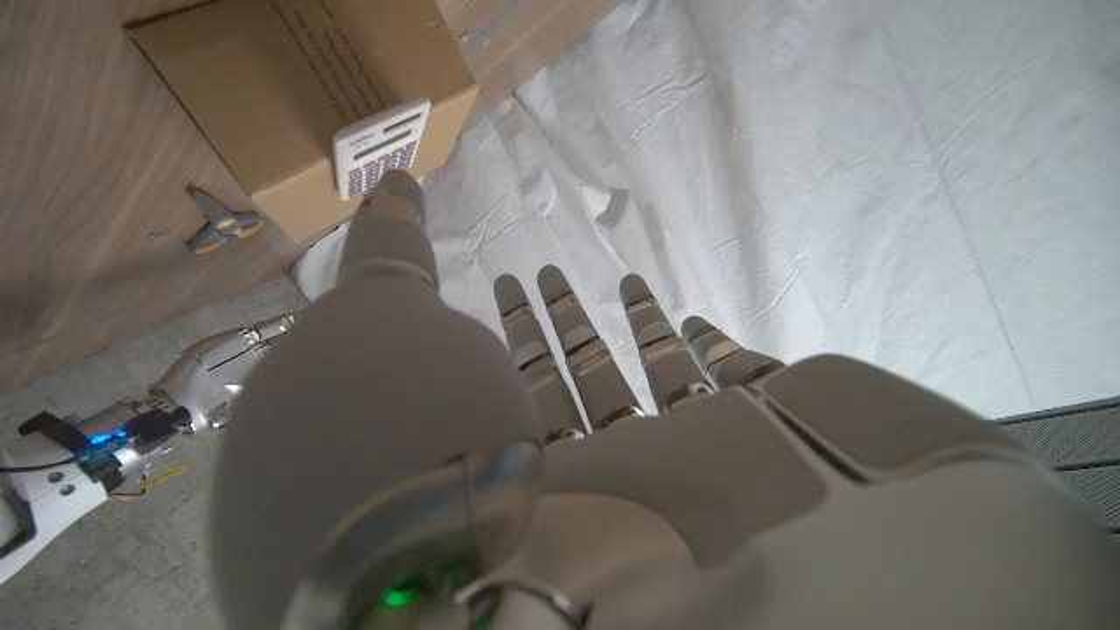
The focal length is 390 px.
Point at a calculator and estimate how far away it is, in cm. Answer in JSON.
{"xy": [380, 149], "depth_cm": 23.3}
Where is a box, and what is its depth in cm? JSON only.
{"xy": [300, 79], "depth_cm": 21.6}
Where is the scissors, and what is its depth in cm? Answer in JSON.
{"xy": [223, 223], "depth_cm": 42.7}
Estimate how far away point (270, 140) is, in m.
0.211
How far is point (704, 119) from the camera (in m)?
0.629
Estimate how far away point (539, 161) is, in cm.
73.1
